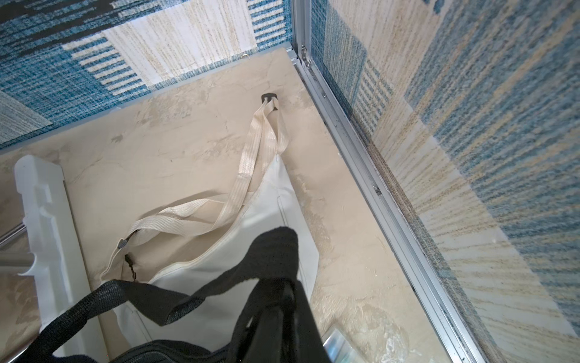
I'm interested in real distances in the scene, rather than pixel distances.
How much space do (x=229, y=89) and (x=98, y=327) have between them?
15.95 inches

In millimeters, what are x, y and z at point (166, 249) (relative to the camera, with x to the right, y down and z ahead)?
(-182, 99, 308)

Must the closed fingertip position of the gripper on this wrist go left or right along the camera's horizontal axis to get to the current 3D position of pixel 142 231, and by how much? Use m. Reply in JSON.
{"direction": "left", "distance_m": 0.219}

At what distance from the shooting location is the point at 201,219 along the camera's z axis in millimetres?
322

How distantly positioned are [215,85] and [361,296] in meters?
0.433

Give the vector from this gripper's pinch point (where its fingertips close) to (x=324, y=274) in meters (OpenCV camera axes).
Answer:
(0.051, 0.070, 0.183)

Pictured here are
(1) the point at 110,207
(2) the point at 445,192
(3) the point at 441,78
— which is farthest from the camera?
(1) the point at 110,207

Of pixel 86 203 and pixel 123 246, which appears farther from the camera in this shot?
pixel 86 203

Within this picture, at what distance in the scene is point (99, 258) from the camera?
0.313 metres

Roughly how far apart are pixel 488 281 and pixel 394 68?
247 millimetres

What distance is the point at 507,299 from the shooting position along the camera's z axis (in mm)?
206

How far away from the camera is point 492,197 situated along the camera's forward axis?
18.5 cm

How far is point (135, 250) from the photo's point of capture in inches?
12.32

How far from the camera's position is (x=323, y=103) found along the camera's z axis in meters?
0.421

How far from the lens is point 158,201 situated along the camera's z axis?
13.32 inches

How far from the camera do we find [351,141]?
38.8cm

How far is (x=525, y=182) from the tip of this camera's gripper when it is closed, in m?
0.199

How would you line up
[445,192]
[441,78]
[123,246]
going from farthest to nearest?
[123,246] > [445,192] > [441,78]

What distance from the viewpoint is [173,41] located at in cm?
39.8

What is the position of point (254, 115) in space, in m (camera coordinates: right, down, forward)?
(-0.059, -0.109, 0.373)

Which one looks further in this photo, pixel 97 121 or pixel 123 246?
pixel 97 121

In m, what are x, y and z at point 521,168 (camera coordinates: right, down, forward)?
(0.179, -0.008, 0.155)

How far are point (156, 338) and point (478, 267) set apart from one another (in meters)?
0.393

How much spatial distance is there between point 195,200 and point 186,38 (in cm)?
30.6

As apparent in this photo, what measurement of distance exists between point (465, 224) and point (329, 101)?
11.89 inches

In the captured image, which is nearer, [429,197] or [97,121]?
[429,197]

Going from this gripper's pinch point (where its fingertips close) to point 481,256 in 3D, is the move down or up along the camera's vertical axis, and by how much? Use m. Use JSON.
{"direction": "down", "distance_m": 0.027}
